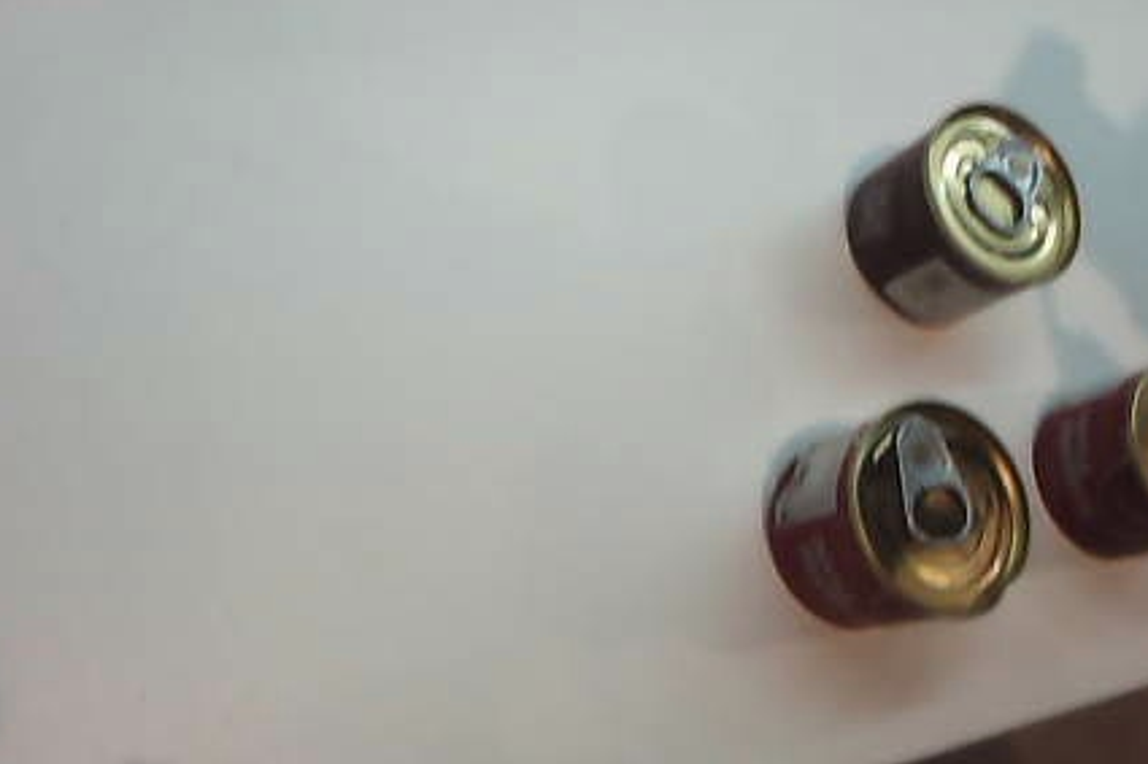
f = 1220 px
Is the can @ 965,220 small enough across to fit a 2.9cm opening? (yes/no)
No
